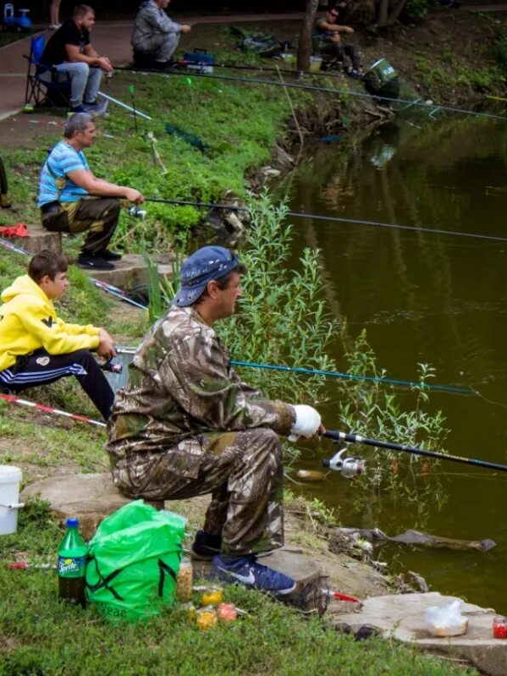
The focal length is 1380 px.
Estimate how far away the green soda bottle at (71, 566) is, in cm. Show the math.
Edges: (73, 517), (70, 602)
Real size: about 28.8 cm
Apparent size = sqrt((73 - 70)^2 + (602 - 517)^2) = 85 px
Depth = focal length * real size / apparent size = 1380 * 28.8 / 85 = 467.6 cm
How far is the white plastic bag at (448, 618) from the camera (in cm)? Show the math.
Edges: (423, 619), (467, 619)
Real size: about 16.2 cm
Apparent size = 467 - 423 = 44 px
Depth = focal length * real size / apparent size = 1380 * 16.2 / 44 = 508.1 cm
